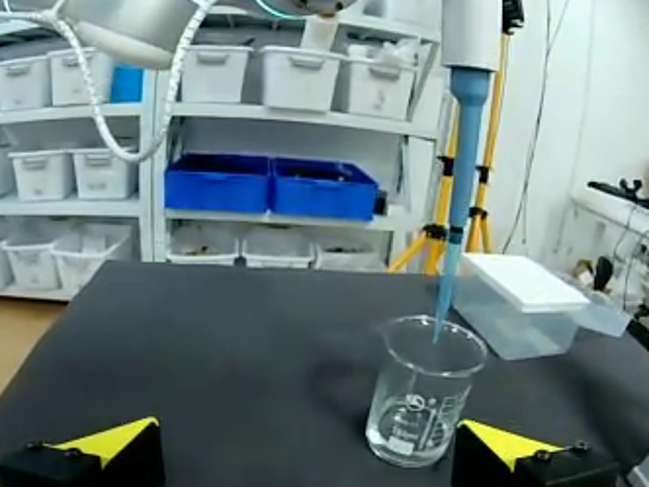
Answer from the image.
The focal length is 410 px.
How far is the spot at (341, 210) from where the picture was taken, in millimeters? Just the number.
1636
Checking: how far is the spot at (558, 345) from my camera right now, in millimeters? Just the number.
377
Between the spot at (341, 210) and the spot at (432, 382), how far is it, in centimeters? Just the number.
144.3
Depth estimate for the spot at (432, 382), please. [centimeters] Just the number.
20.7
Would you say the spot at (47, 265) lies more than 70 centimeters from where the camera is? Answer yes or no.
Yes
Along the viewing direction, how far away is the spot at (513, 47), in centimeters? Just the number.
205.1
